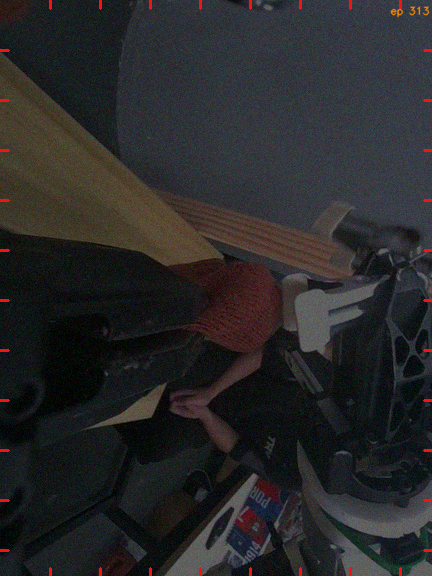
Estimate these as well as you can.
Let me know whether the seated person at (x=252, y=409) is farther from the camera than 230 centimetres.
no
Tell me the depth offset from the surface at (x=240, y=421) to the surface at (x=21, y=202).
approx. -69.8 centimetres
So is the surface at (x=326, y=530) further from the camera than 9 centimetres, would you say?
yes
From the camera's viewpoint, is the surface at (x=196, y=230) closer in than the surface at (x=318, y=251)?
no
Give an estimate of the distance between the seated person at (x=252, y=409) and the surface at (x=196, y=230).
approx. 62.1 centimetres
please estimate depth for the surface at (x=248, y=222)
approx. 51.8 centimetres
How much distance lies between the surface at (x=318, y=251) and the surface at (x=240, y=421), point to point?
approx. 69.8 centimetres
